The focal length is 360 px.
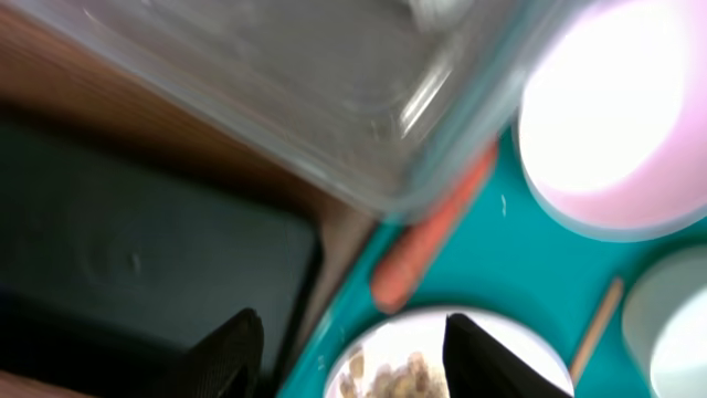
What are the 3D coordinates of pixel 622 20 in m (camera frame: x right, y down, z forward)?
(0.141, -0.095, 0.187)

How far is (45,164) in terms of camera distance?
0.245 meters

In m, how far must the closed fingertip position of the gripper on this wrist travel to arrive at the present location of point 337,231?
0.158

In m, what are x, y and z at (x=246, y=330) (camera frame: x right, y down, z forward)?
(-0.025, 0.030, 0.082)

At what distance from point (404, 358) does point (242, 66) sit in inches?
9.33

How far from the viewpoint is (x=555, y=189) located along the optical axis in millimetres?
203

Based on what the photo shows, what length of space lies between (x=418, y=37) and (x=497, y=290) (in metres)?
0.180

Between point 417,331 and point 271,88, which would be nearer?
point 271,88

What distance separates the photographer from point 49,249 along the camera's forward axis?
26.6 centimetres

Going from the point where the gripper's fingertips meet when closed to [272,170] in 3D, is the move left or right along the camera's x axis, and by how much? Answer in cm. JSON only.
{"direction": "left", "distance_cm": 5.4}

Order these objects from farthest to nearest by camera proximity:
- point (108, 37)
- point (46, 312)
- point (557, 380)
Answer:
point (46, 312)
point (557, 380)
point (108, 37)

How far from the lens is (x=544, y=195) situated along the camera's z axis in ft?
0.611

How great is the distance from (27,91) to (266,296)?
0.210 metres

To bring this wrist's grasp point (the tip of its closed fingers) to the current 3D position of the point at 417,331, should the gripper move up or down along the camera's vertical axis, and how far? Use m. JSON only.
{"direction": "down", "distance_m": 0.063}

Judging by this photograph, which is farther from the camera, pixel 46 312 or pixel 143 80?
pixel 46 312

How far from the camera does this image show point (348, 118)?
0.227 m

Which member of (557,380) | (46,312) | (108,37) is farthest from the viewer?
(46,312)

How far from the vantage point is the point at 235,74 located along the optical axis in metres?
0.223

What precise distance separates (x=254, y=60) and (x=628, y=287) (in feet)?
0.970

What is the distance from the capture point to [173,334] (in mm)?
285

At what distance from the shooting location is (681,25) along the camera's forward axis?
183mm

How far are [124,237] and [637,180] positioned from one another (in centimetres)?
34.1

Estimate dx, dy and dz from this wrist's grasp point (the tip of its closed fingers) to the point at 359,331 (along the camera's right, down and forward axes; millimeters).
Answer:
(5, 67, 180)

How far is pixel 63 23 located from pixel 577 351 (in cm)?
41.6

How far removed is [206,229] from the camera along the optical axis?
0.835 feet

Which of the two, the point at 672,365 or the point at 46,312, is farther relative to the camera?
the point at 46,312

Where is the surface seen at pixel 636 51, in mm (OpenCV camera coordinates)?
(155, -82, 195)
